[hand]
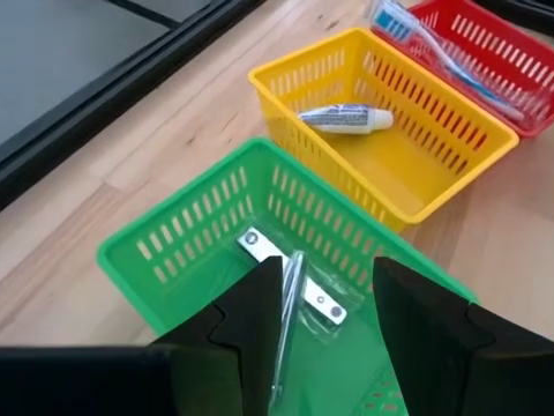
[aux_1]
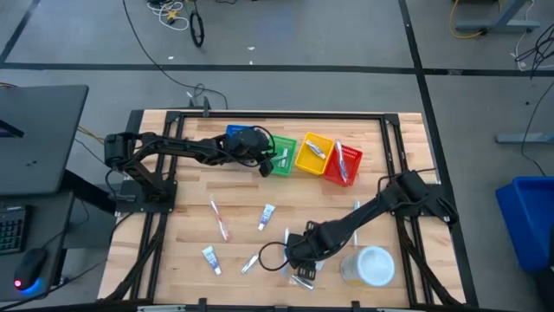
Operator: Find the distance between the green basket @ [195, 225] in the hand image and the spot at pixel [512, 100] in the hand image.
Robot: Approximately 291 mm
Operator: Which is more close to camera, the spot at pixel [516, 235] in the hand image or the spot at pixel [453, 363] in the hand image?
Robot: The spot at pixel [453, 363] in the hand image
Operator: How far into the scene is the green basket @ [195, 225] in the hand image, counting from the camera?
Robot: Approximately 217 mm
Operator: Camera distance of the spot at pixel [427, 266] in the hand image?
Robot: Approximately 180 mm
